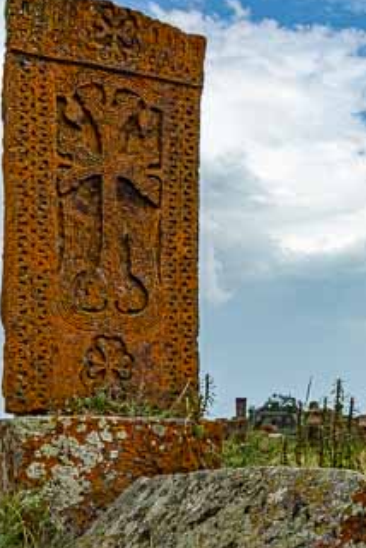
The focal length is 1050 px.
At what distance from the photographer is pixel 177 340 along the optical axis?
5.74 m

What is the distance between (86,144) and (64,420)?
5.46 ft

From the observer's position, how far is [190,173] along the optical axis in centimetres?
593

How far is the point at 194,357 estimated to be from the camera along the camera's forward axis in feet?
18.9

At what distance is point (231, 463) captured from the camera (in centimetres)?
530

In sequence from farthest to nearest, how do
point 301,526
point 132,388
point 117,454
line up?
point 132,388, point 117,454, point 301,526

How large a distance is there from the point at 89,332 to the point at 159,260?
59cm

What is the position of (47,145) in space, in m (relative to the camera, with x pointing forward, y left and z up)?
(5.49, 0.70, 0.66)

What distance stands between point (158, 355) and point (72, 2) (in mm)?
1916

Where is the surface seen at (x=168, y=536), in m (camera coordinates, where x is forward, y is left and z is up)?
(3.59, 0.05, -0.91)

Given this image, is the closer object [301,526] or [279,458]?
[301,526]

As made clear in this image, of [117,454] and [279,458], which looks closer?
[117,454]

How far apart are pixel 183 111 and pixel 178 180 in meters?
0.39

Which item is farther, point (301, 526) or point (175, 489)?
point (175, 489)

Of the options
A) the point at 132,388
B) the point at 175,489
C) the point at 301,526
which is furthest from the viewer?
the point at 132,388

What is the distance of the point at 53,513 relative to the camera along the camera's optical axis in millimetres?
4554

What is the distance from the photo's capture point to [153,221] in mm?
5815

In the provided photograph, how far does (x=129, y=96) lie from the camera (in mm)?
5804

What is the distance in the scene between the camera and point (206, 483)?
12.4ft

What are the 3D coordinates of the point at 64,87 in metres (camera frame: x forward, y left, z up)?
(5.61, 0.62, 0.97)

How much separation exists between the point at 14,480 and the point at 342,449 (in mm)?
1516

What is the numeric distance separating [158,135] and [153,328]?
3.54 ft

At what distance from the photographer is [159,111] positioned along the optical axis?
5.89m
